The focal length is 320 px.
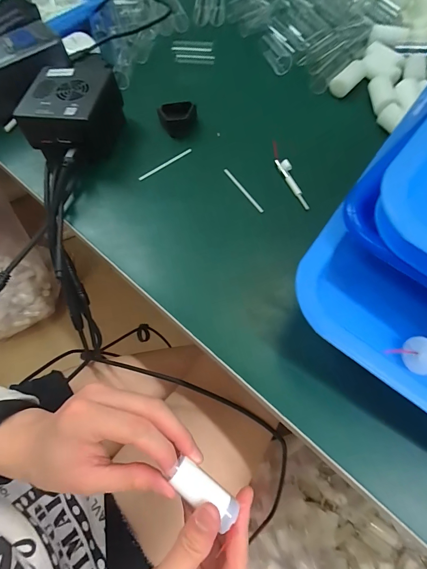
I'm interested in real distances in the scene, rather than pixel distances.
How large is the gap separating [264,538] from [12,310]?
844 mm

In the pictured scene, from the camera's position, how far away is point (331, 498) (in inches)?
19.49

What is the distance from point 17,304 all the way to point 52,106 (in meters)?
0.792

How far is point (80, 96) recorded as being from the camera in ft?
0.952

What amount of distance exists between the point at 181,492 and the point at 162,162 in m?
0.274

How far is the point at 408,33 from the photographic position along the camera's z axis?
0.369m

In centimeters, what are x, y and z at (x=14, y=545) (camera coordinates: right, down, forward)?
(-15.7, 20.6, 25.2)

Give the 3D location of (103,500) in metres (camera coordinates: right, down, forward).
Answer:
(-0.108, 0.211, 0.313)

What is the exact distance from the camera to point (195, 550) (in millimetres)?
192

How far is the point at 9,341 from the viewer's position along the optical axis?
1.013 metres

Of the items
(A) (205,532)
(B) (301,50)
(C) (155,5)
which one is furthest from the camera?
(C) (155,5)

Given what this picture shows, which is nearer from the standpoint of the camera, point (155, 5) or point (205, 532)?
point (205, 532)

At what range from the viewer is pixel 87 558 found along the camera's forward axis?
0.295 metres

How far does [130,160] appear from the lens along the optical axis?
1.019 ft

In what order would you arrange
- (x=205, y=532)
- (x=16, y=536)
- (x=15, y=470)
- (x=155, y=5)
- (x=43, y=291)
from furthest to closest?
(x=43, y=291) → (x=155, y=5) → (x=16, y=536) → (x=15, y=470) → (x=205, y=532)

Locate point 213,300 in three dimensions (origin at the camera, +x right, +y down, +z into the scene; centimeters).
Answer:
(0.0, 2.3, 44.9)

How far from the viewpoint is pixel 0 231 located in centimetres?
87.7

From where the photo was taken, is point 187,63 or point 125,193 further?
point 187,63

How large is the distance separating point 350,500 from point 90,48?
2.385ft

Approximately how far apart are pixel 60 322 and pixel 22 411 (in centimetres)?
81.8

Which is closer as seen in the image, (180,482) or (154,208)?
(180,482)

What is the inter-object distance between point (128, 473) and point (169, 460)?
0.098ft

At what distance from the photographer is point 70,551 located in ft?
0.959
